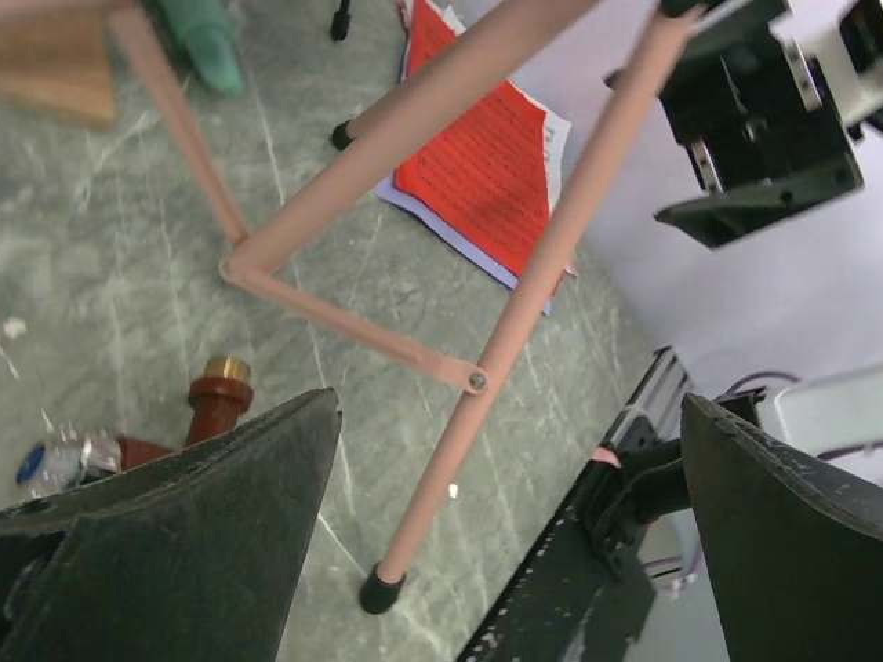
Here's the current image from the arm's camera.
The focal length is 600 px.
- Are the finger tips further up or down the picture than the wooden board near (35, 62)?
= down
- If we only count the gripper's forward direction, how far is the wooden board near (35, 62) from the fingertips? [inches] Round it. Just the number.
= 7
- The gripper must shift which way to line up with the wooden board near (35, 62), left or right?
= left
